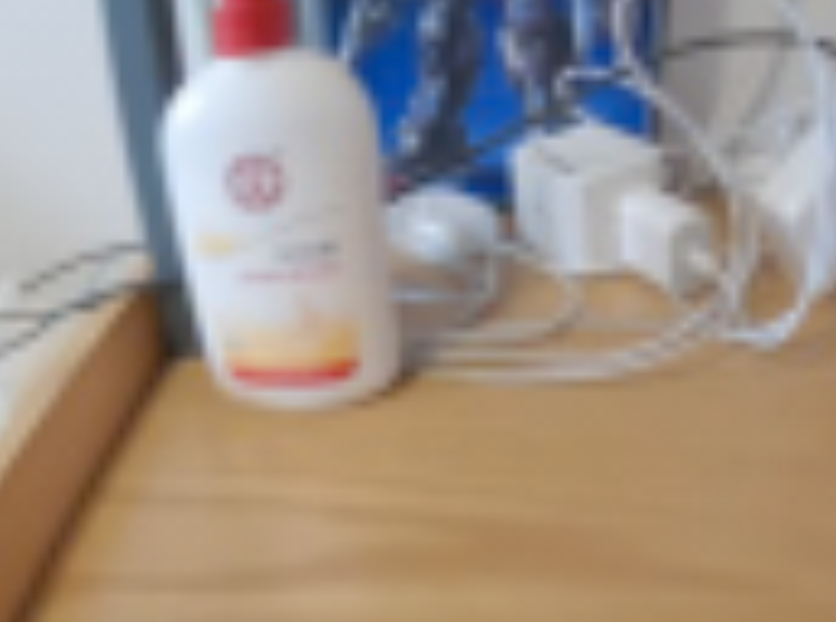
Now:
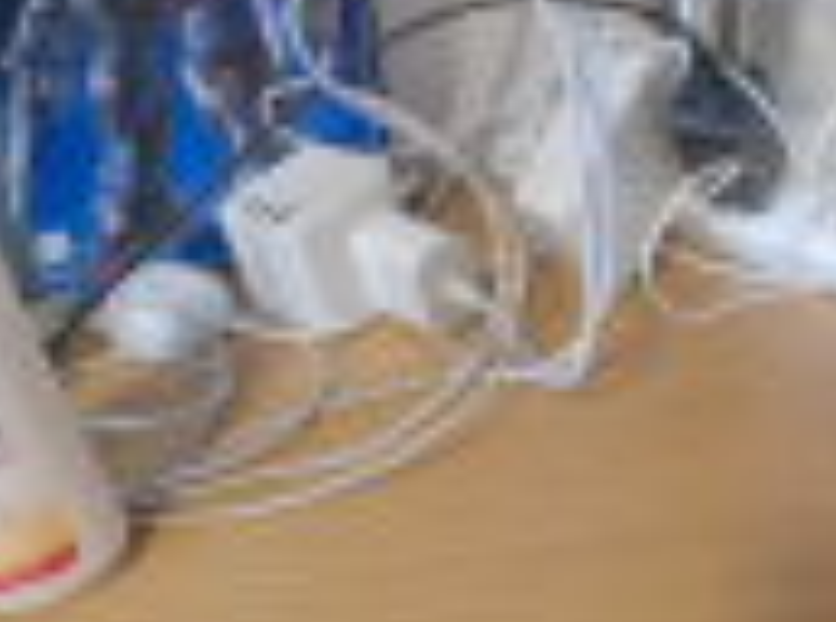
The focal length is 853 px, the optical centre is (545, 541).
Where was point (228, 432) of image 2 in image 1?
[490, 322]
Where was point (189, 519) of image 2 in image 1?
[449, 375]
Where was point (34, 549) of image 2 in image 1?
[322, 354]
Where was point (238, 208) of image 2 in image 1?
[528, 155]
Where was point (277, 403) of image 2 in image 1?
[532, 311]
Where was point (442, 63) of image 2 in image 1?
[707, 84]
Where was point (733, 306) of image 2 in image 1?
out of view
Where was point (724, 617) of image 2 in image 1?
out of view
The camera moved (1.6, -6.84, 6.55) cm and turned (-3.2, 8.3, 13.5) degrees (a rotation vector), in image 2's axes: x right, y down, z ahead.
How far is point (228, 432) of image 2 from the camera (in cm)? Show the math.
In image 1: (490, 322)
Lens distortion: too large to triangulate
Depth by eye ≈ 32.9 cm
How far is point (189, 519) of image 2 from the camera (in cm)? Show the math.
In image 1: (449, 375)
Lens distortion: too large to triangulate
Depth by eye ≈ 29.8 cm
